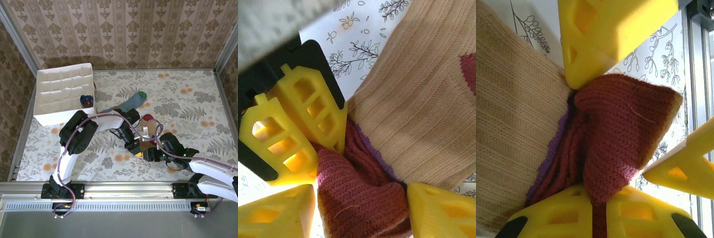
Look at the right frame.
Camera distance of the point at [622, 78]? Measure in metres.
0.078m.
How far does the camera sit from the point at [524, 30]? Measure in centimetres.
Estimated at 9.7cm.
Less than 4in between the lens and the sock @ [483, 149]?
yes
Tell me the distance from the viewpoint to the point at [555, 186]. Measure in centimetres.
The camera is 8.6cm from the point at [555, 186].
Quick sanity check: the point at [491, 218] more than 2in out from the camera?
yes
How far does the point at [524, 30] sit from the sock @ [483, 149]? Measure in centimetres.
That's roughly 5.9cm.
